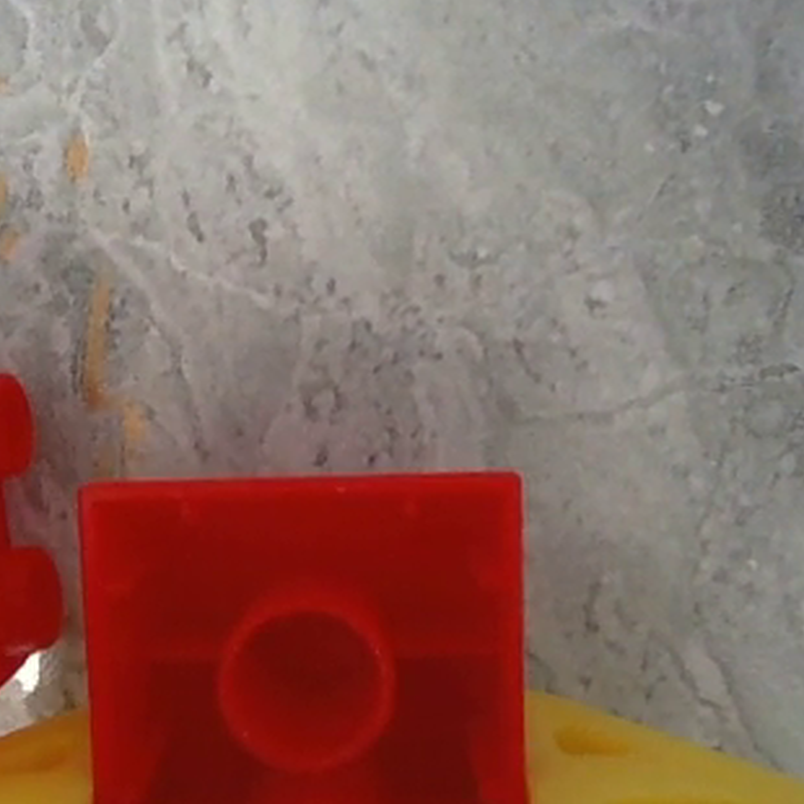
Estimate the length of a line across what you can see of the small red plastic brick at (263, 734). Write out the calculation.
Actual span ≈ 3.1 cm
Edges: (92, 738), (522, 728)
Apparent span = √((522 - 92)² + (738 - 728)²) = 430 px
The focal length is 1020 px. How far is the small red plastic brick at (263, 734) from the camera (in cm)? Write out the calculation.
Distance from the camera = focal length × actual span / apparent span = 1020 × 3.1 / 430 = 7.4 cm
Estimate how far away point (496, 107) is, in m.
0.094
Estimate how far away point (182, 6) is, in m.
0.096
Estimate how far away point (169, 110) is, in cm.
9.7
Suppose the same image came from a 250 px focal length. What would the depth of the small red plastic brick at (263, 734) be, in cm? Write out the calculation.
Distance from the camera = focal length × actual span / apparent span = 250 × 3.1 / 430 = 1.8 cm
